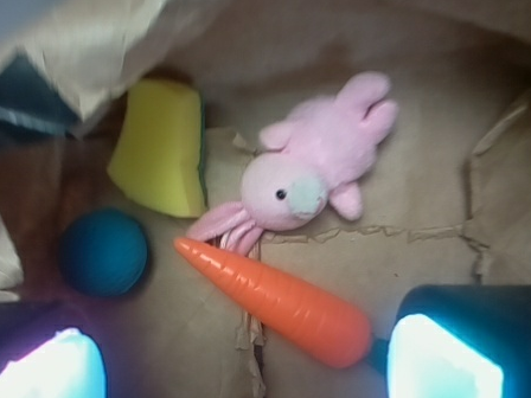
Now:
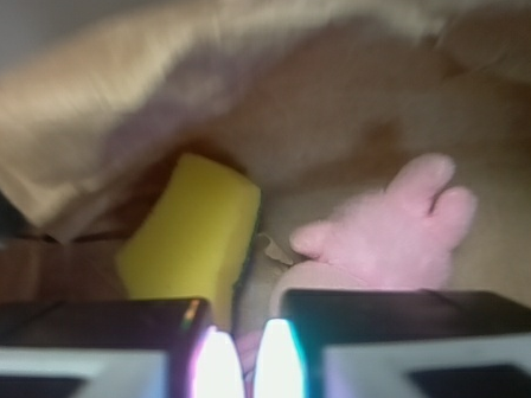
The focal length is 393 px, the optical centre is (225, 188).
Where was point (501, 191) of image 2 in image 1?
[423, 94]
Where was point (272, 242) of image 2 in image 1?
[238, 134]
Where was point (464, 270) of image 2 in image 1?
[387, 157]
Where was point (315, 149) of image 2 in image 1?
[277, 59]
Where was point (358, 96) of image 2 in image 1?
[309, 15]
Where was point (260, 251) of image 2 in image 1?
[227, 141]
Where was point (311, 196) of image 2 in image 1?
[273, 97]
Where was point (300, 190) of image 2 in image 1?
[265, 92]
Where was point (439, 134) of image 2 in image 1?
[374, 47]
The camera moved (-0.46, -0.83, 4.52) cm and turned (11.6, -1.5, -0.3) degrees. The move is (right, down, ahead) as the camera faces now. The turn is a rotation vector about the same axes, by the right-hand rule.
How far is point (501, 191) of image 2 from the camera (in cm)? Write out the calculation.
Match in image 1: (423, 94)
Lens distortion: too large to triangulate
Estimated depth: about 14.6 cm
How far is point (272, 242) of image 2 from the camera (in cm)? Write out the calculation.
Match in image 1: (238, 134)
Lens distortion: small
Corrected for the turn = (238, 134) rotated by (-11.6, 1.5, 0.3) degrees = (248, 214)
Parallax in y = 214 - 242 = -28 px
Pixels from centre = 214 - 188 = 26 px
Depth = (focal length * move down - pixels from centre * move ahead) / parallax = (393 * (-0.83) - 26 * 4.52) / (-28) = (-326.19 - 117.52) / (-28) = -443.71 / (-28) = 15.8 cm
